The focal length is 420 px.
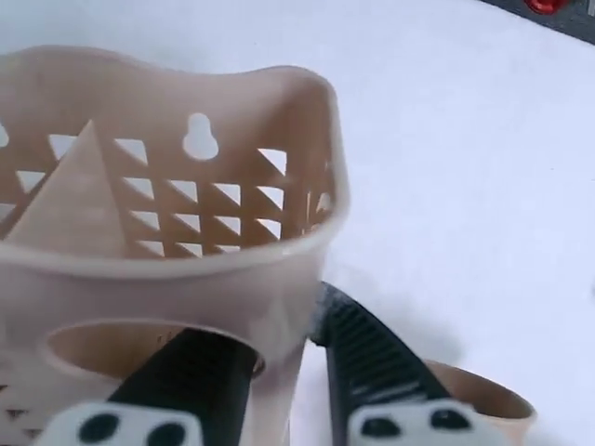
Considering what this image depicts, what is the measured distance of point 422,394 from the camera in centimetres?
8.5

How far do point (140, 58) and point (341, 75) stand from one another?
11.9 cm

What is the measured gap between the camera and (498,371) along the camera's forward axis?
0.249 metres

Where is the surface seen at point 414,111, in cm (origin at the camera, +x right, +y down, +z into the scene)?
(6.6, -6.9, 25.9)

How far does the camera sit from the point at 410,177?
25.5 centimetres

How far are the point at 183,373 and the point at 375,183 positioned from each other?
184 mm

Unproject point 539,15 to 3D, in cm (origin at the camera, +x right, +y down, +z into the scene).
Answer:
(62.3, -55.7, 112.1)

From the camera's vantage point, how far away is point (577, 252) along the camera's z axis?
0.262 metres

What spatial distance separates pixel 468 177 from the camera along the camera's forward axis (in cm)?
25.9

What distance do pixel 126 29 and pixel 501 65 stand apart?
9.08 inches

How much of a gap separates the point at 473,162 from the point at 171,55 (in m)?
0.193

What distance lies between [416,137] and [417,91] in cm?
2.9

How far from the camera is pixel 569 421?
25.1 centimetres

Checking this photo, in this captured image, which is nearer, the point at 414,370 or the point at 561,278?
the point at 414,370

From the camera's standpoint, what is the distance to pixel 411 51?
263mm

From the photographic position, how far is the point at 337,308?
12.4 cm

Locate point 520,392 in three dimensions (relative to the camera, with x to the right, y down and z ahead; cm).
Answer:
(12.7, 10.1, 25.0)

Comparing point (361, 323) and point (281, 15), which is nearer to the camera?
point (361, 323)

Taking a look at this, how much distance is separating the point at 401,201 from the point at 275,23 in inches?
5.20

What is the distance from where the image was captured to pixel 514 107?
0.267m

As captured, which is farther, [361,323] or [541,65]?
[541,65]
